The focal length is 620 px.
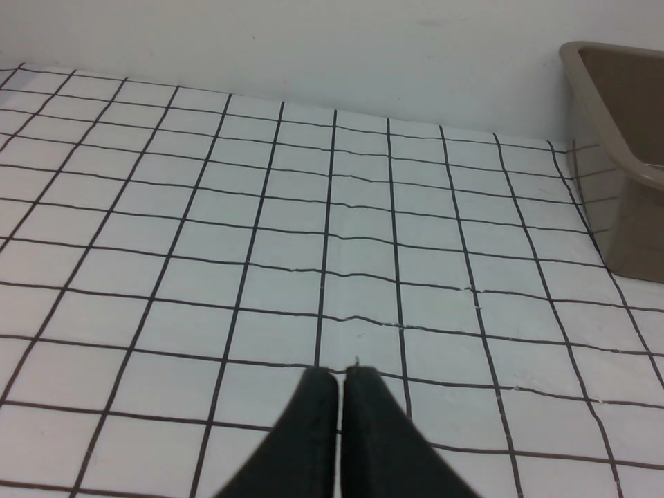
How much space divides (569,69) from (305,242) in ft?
0.782

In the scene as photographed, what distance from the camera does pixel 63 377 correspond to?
284 millimetres

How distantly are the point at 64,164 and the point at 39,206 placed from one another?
0.050 metres

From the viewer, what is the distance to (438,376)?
0.316m

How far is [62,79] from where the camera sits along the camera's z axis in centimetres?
51.5

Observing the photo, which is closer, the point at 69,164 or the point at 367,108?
the point at 69,164

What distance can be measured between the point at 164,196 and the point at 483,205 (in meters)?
0.222

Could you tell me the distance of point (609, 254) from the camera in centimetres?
40.0

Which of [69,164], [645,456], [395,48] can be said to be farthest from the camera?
[395,48]

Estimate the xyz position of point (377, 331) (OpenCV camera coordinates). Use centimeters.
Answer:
(2.5, 4.5, 33.5)

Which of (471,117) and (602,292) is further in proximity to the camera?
(471,117)

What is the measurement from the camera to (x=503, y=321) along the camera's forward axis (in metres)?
0.355

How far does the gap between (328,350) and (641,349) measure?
7.00 inches

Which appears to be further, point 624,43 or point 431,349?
point 624,43

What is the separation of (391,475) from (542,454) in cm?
23.7

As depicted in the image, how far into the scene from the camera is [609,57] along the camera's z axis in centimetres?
49.3

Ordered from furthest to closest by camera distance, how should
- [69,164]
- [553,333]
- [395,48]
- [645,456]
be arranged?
[395,48] > [69,164] > [553,333] > [645,456]

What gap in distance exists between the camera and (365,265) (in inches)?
14.90

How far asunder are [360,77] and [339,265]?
8.39 inches

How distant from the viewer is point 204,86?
537mm

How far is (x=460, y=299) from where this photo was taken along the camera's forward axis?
36.5 cm

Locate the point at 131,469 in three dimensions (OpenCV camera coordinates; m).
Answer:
(-0.082, 0.090, 0.253)

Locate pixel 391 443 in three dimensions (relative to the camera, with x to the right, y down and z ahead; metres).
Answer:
(0.008, 0.027, 0.085)
